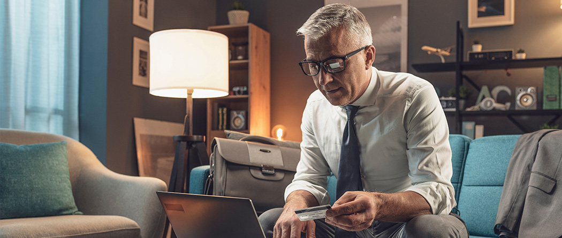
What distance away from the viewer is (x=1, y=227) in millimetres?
1635

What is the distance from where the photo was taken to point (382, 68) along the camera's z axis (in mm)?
4059

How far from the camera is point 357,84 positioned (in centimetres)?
134

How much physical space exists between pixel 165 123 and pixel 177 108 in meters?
0.28

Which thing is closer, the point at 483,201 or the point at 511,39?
the point at 483,201

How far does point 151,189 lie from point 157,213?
11cm

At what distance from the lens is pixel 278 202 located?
6.89ft

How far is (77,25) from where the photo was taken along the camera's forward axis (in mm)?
3074

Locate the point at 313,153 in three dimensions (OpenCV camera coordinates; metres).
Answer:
(0.11, 0.12, 1.55)

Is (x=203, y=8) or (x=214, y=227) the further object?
(x=203, y=8)

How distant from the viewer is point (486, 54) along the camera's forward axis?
11.7 feet

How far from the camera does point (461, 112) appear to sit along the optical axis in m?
3.54

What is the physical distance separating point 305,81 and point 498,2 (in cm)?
178

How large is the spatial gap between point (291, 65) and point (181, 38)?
1.99m

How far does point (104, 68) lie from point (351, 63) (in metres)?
2.24

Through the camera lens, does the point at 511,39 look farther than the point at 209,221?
Yes

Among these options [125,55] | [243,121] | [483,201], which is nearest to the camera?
[483,201]

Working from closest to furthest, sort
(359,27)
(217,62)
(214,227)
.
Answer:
1. (214,227)
2. (359,27)
3. (217,62)

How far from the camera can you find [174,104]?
3.90 metres

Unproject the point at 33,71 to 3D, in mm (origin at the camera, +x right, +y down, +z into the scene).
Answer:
(-1484, -283, 2734)

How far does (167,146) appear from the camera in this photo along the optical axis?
3.67 meters

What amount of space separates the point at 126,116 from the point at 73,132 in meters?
0.39

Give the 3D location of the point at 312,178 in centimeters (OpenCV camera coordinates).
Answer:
(11, 20, 152)
